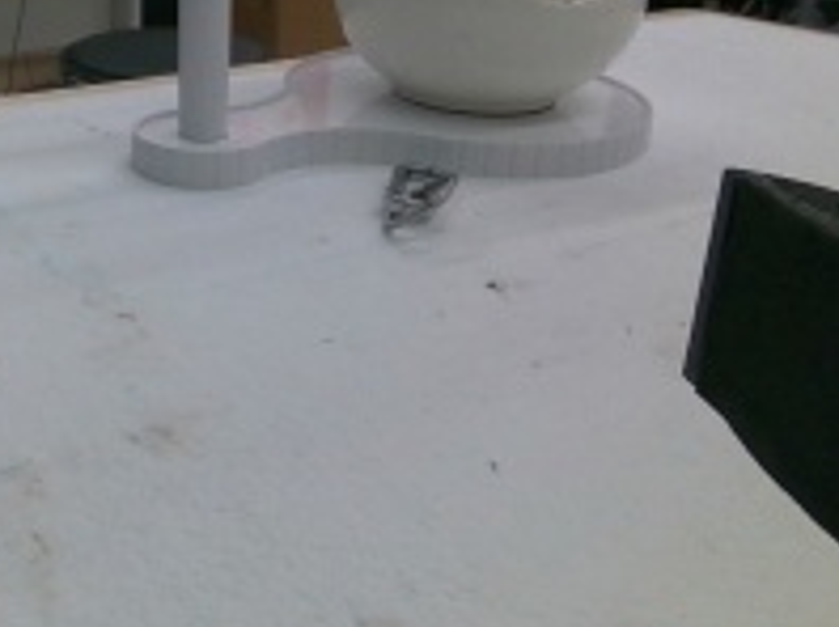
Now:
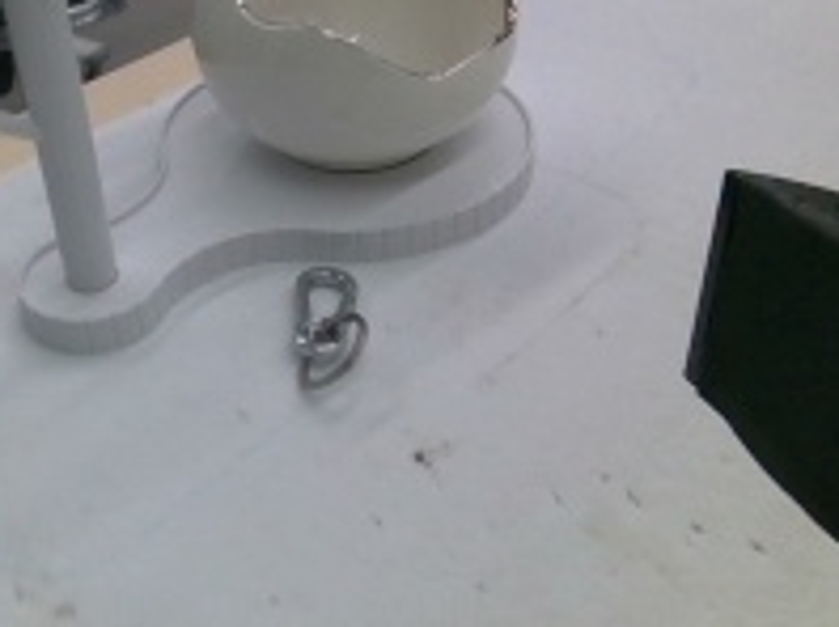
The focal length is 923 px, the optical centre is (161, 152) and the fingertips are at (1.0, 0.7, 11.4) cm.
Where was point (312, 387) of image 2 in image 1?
[394, 233]
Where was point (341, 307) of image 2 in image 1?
[435, 183]
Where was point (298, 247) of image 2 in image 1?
[403, 151]
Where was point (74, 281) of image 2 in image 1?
[185, 128]
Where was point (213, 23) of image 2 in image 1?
out of view
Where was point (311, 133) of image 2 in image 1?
[432, 56]
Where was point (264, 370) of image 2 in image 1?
[352, 219]
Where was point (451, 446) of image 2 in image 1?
[525, 284]
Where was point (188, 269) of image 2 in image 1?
[295, 141]
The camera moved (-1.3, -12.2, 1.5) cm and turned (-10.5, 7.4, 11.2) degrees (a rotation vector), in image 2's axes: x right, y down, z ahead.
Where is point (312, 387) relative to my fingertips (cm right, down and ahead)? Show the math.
In image 1: (394, 233)
Lens distortion: small
Corrected for the turn = (394, 233) rotated by (10.5, -7.4, -11.2) degrees = (266, 30)
Shift in y = 30 - 387 = -357 px
Pixels from centre = 30 - 152 = -122 px
Depth = (focal length * move down - pixels from centre * move ahead) / shift = (923 * (-12.2) - (-122) * 1.5) / (-357) = (-11260.6 - (-183)) / (-357) = -11077.6 / (-357) = 31.0 cm
Right of the camera = (x - centre x) * depth / focal length = (312 - 161) * 31.0 / 923 = 5.1 cm
Down from the camera = (y - centre y) * depth / focal length = (387 - 152) * 31.0 / 923 = 7.9 cm
Offset = (right, down, depth) - fingertips = (5.1, 7.9, 31.0) - (1.0, 0.7, 11.4) = (4.1, 7.2, 19.6) cm
Between the fingers? no
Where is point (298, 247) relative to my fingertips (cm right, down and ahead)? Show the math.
In image 1: (403, 151)
Lens distortion: small
Corrected for the turn = (403, 151) rotated by (10.5, -7.4, -11.2) degrees = (262, -53)
Shift in y = -53 - 247 = -300 px
Pixels from centre = -53 - 152 = -205 px
Depth = (focal length * move down - pixels from centre * move ahead) / shift = (923 * (-12.2) - (-205) * 1.5) / (-300) = (-11260.6 - (-307.5)) / (-300) = -10953.1 / (-300) = 36.5 cm
Right of the camera = (x - centre x) * depth / focal length = (298 - 161) * 36.5 / 923 = 5.4 cm
Down from the camera = (y - centre y) * depth / focal length = (247 - 152) * 36.5 / 923 = 3.8 cm
Offset = (right, down, depth) - fingertips = (5.4, 3.8, 36.5) - (1.0, 0.7, 11.4) = (4.4, 3.1, 25.1) cm
Between the fingers? no
